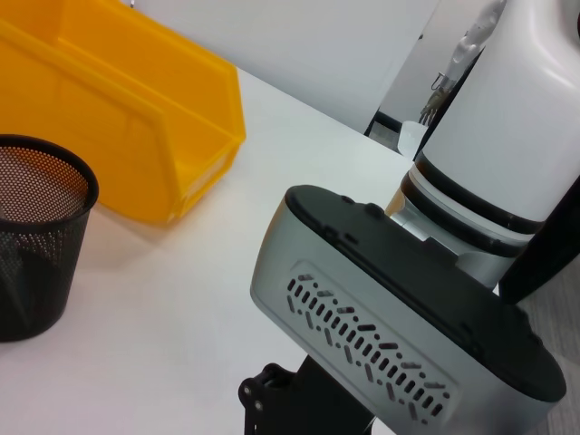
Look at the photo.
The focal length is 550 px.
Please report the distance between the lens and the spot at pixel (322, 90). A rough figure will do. around 83 cm
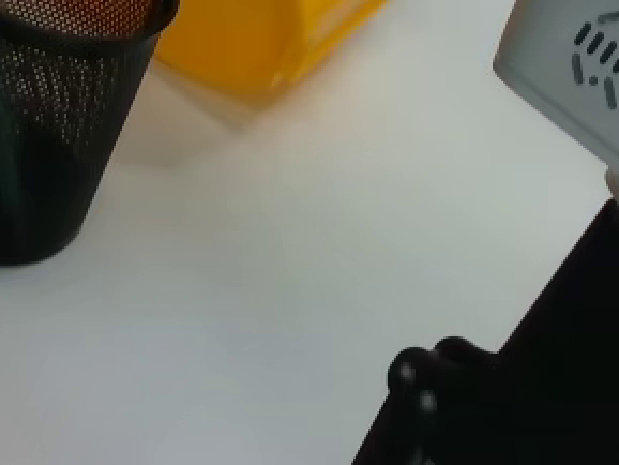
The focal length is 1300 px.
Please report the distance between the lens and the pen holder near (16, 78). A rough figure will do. around 39 cm
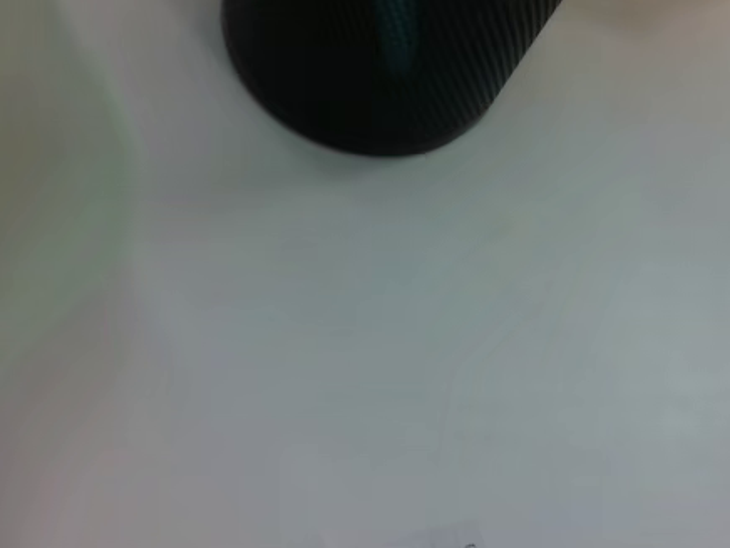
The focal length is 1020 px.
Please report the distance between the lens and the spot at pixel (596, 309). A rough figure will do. around 26 cm
